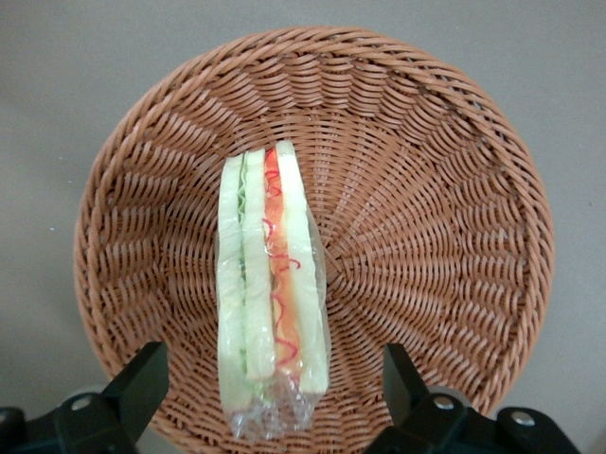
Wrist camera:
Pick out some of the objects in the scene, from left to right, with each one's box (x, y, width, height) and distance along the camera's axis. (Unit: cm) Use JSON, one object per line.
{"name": "brown wicker basket", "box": [75, 27, 479, 426], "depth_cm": 26.0}
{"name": "wrapped sandwich", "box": [217, 141, 113, 298], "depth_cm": 16.2}

